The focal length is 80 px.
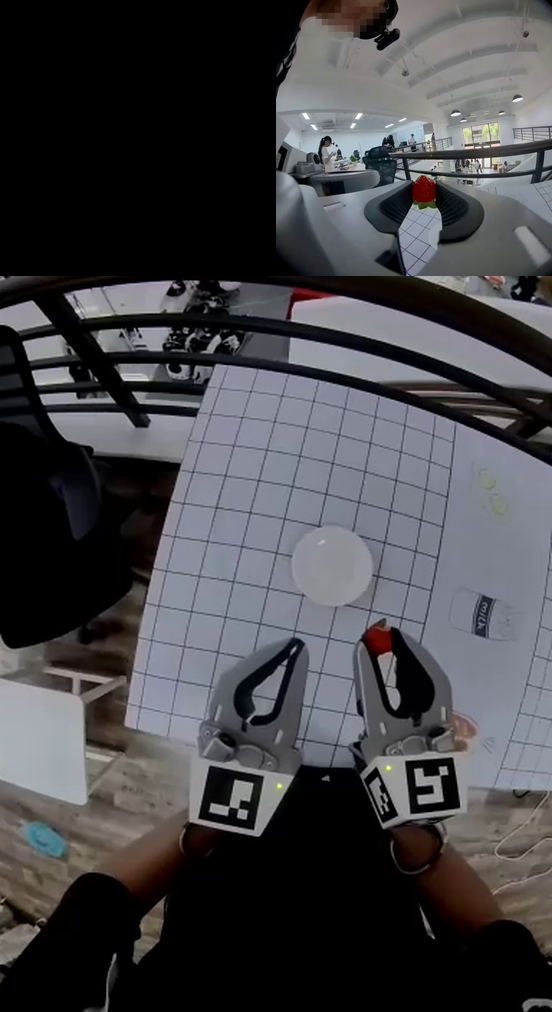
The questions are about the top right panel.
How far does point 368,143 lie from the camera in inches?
254.59

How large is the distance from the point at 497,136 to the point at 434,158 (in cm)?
723.3

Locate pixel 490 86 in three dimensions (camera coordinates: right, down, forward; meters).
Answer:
(4.011, -2.873, 2.850)

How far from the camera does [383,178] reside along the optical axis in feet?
3.256

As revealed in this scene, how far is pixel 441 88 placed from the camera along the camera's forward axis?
3.884m

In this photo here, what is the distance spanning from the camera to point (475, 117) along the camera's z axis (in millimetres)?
5012

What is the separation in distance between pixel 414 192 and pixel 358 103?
2666 mm

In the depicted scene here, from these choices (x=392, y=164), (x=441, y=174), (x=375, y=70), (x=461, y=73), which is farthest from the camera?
(x=461, y=73)

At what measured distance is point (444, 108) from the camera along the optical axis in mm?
5688

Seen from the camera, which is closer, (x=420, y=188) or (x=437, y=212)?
(x=420, y=188)

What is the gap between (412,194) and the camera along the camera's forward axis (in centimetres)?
9.3

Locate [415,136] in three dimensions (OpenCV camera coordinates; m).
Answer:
(0.134, -0.097, 5.955)

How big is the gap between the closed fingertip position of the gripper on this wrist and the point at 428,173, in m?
0.833

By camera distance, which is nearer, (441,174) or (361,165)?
(441,174)

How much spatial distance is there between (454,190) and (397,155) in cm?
107.7

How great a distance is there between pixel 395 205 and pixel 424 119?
4527 millimetres

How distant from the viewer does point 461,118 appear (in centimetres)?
560.0

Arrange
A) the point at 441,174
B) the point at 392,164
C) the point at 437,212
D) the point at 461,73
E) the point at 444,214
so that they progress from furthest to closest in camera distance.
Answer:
the point at 461,73
the point at 392,164
the point at 441,174
the point at 437,212
the point at 444,214

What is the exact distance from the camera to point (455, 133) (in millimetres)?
6101

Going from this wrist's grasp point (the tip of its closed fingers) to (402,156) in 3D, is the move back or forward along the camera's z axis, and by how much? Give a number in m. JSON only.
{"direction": "forward", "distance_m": 0.935}

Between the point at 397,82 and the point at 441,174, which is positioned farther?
the point at 397,82

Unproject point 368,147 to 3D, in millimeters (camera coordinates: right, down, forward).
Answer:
(-3820, 810, 6463)

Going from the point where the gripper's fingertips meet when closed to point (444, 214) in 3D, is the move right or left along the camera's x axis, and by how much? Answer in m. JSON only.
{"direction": "right", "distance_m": 0.026}

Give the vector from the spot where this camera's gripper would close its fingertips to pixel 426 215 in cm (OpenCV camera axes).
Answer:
(4.4, 35.3, 21.8)

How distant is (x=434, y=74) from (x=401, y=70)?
1265 mm

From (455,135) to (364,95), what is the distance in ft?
20.900

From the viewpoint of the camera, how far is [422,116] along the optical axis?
4187 millimetres
